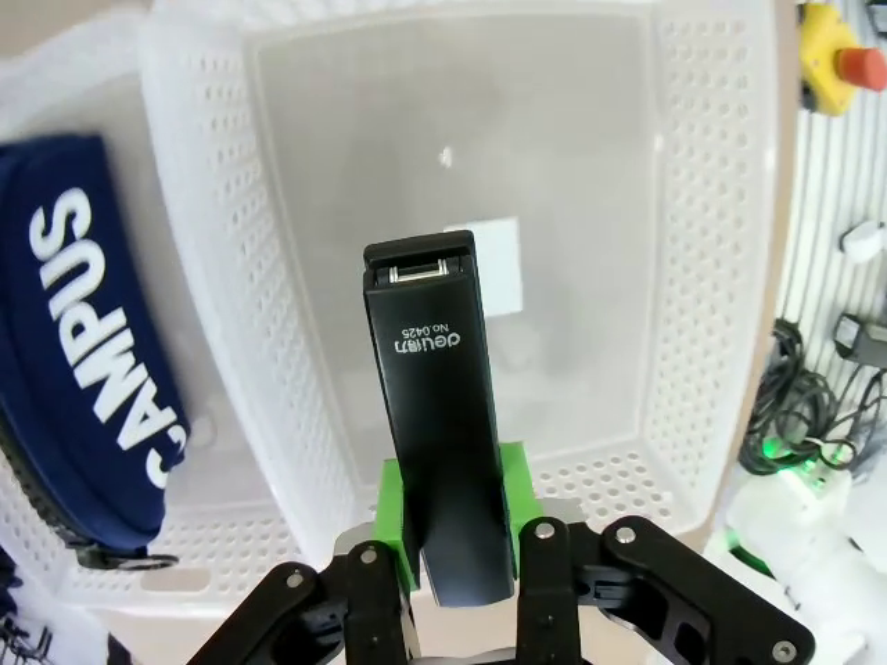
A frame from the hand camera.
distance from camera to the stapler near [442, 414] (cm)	12.4
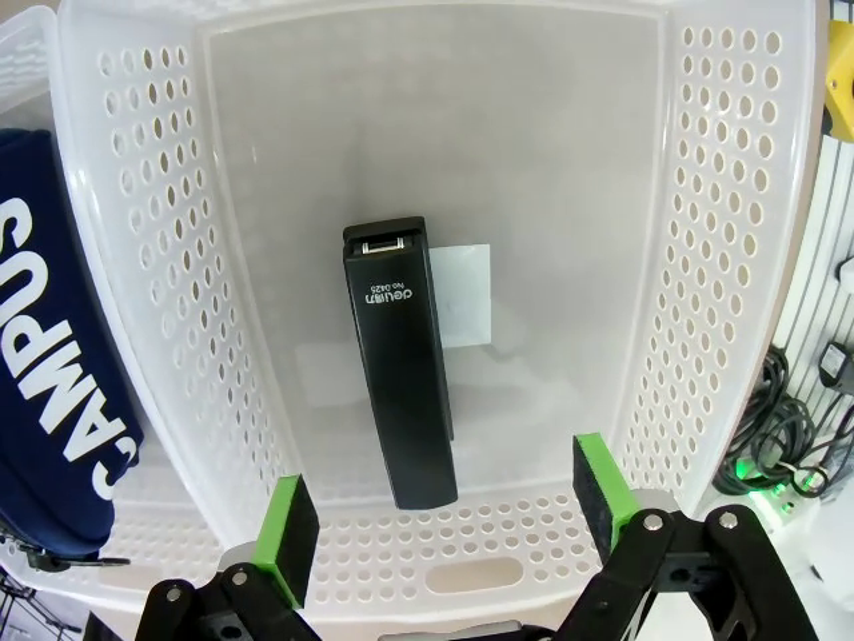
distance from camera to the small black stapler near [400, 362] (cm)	17.5
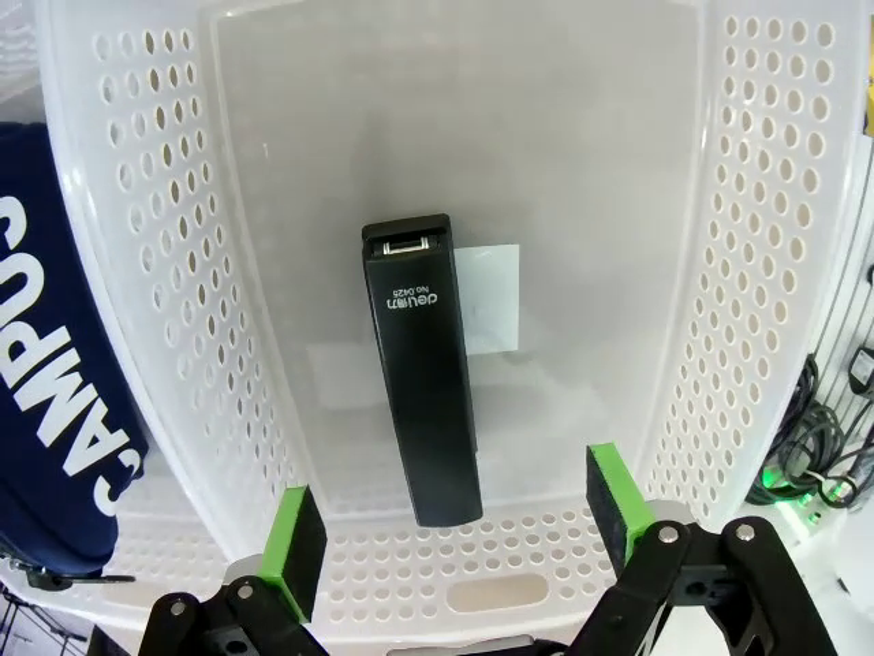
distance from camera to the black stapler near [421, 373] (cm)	16.6
